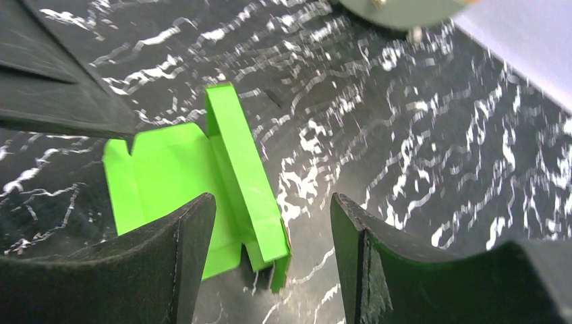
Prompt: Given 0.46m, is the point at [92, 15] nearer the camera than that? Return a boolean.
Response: True

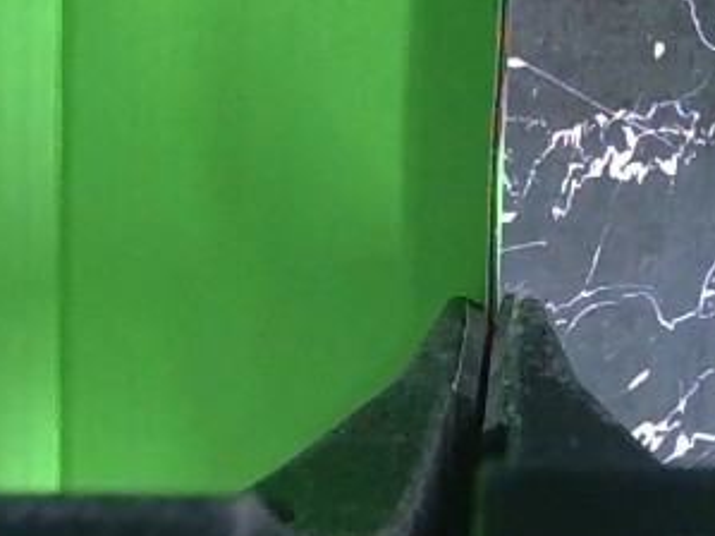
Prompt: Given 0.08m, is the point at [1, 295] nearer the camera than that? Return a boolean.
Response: False

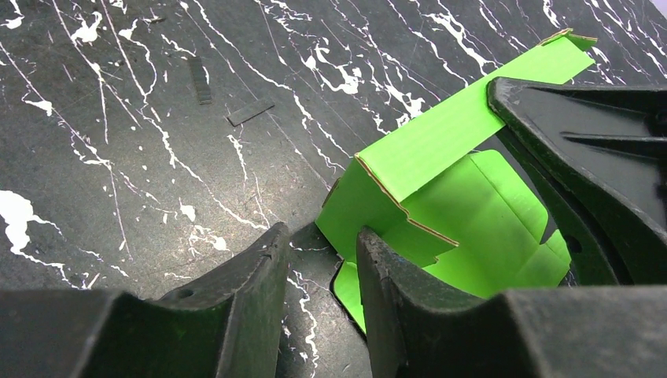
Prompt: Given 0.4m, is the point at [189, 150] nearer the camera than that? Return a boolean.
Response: True

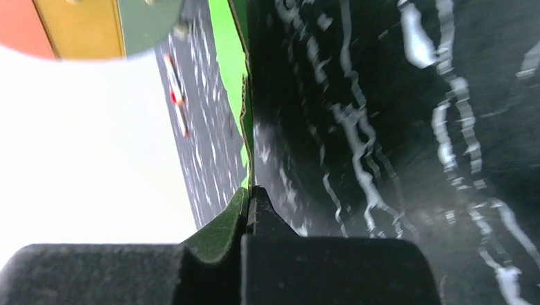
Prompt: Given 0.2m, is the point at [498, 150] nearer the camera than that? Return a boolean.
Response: True

